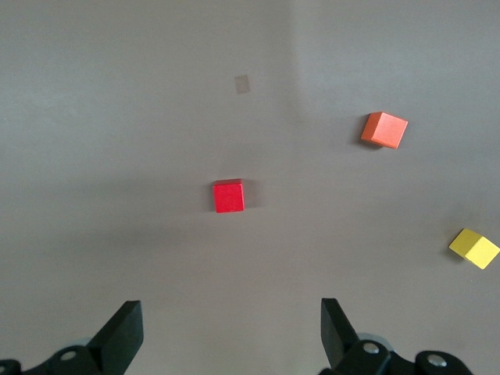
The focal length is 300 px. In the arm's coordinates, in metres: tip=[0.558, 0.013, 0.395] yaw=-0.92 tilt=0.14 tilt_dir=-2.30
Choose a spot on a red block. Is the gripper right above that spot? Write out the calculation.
Red block: at (228, 191)
Where the gripper would land: (240, 176)
Offset right in the picture ≈ -0.021 m
Offset up in the picture ≈ -0.016 m
Picture right, in the arm's axes = (cos(yaw), sin(yaw)) = (cos(-0.92), sin(-0.92)) = (0.606, -0.796)
Picture up, in the arm's axes = (-sin(yaw), cos(yaw)) = (0.796, 0.606)
Move = offset right × picture right + offset up × picture up = -0.021 × (0.606, -0.796) + (-0.016) × (0.796, 0.606) = (-0.025, 0.007) m
Target = tip + move = (0.558, 0.013) + (-0.025, 0.007) = (0.533, 0.020) m
Distance to move = √((-0.025)² + 0.007²) = 0.026 m
Lined up (within 0.02 m)? 0.026 ≥ 0.02, so no
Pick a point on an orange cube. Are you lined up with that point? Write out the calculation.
Orange cube: at (384, 129)
Where the gripper would land: (240, 176)
Offset right in the picture ≈ 0.240 m
Offset up in the picture ≈ 0.081 m
Picture right, in the arm's axes = (cos(yaw), sin(yaw)) = (cos(-0.92), sin(-0.92)) = (0.606, -0.796)
Picture up, in the arm's axes = (-sin(yaw), cos(yaw)) = (0.796, 0.606)
Move = offset right × picture right + offset up × picture up = 0.240 × (0.606, -0.796) + 0.081 × (0.796, 0.606) = (0.210, -0.142) m
Target = tip + move = (0.558, 0.013) + (0.210, -0.142) = (0.768, -0.129) m
Distance to move = √(0.210² + (-0.142)²) = 0.254 m
Lined up (within 0.02 m)? 0.254 ≥ 0.02, so no
